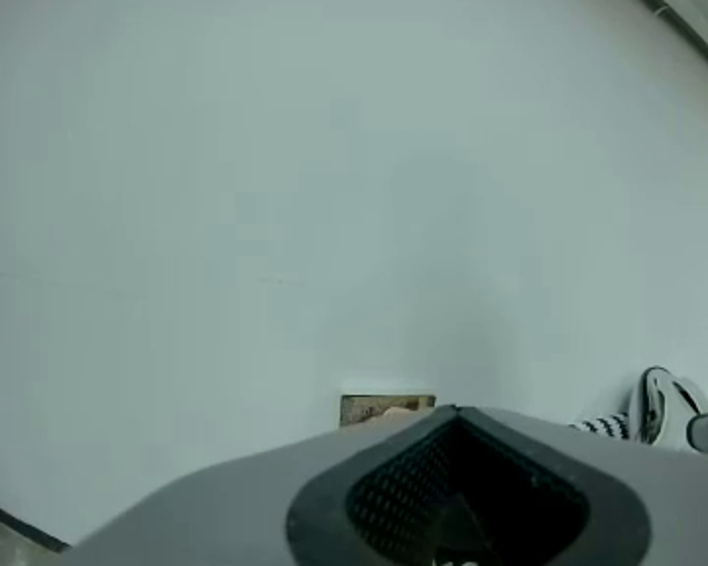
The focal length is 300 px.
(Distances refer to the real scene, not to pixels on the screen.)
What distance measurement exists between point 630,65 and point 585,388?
51.36 inches

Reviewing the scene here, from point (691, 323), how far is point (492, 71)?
127.5 centimetres

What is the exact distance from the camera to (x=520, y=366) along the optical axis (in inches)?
26.97

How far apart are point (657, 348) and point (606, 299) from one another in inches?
14.61

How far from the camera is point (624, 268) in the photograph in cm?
68.4

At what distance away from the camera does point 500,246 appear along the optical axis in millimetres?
676

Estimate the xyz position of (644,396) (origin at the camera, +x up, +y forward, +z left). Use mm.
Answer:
(-371, 576, -812)

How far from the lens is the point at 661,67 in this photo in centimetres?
66.5

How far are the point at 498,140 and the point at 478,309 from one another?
0.458 metres

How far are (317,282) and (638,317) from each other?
1.012 m

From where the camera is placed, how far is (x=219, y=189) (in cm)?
66.0

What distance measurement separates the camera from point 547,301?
2.237 feet

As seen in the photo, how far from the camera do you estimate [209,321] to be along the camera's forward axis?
670 millimetres

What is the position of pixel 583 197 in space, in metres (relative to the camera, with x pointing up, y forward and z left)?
(0.254, 0.675, -0.661)

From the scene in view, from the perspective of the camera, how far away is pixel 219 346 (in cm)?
67.1

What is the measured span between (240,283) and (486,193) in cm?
61.4

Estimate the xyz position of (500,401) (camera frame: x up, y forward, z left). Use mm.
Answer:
(-323, 687, -362)

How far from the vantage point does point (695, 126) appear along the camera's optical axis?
0.678 metres
